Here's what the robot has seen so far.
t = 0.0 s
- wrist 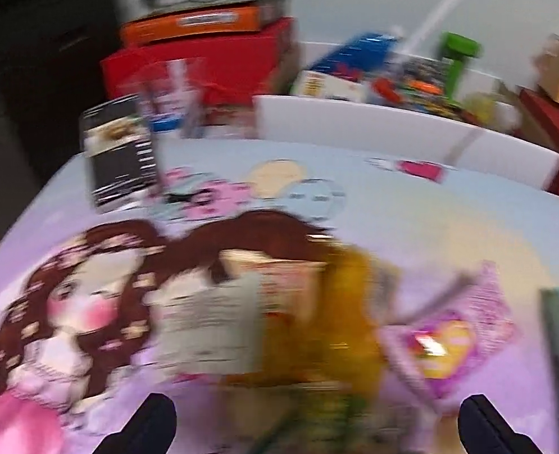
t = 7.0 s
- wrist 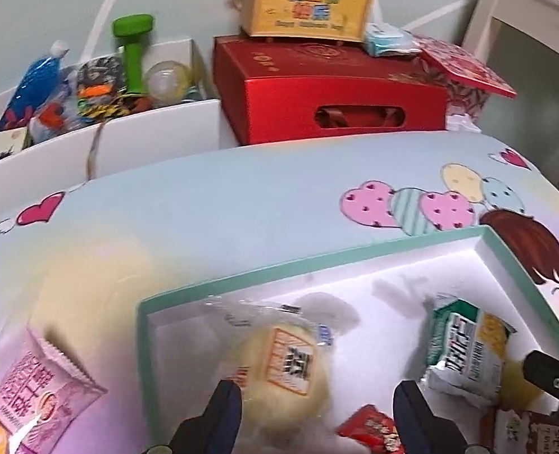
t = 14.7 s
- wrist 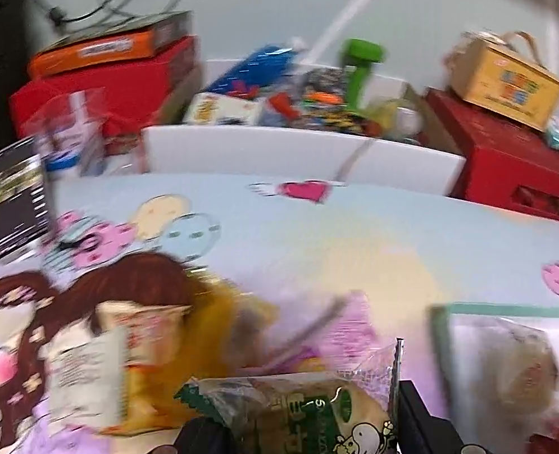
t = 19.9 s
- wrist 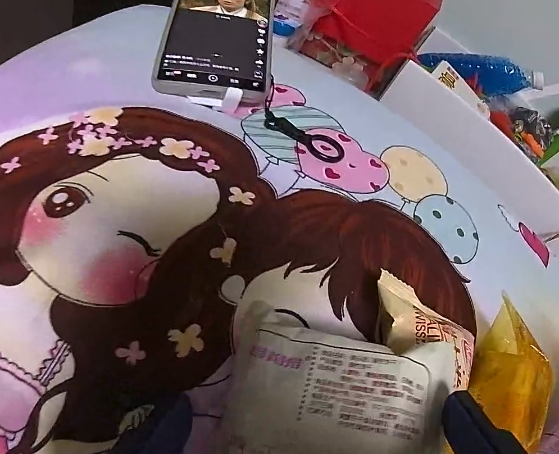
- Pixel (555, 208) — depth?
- 295 millimeters
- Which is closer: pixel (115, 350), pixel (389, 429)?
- pixel (389, 429)
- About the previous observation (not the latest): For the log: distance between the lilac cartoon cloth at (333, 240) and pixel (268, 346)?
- 127 millimeters
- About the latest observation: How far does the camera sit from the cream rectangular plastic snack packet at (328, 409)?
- 95 millimeters
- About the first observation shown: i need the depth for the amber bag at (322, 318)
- 188 millimeters
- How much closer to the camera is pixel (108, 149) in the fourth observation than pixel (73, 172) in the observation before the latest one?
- 271 millimeters
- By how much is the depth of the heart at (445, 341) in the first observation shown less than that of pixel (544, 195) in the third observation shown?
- 285 millimeters
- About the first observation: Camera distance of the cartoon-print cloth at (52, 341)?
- 221 millimeters
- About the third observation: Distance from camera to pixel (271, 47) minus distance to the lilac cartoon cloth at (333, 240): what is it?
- 238 millimeters
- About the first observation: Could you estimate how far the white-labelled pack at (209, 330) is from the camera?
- 181 millimeters
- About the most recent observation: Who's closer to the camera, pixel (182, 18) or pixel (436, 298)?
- pixel (436, 298)
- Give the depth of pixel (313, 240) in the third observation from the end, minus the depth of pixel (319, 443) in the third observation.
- 200 millimeters
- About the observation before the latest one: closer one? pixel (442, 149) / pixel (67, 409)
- pixel (67, 409)
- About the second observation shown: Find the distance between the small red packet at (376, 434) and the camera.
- 158 millimeters
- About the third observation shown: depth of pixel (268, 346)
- 241 millimeters
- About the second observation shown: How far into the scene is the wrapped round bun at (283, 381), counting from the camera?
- 148 millimeters
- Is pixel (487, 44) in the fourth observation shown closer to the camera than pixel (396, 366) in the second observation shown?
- no
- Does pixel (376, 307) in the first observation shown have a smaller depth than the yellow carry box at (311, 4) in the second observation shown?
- yes
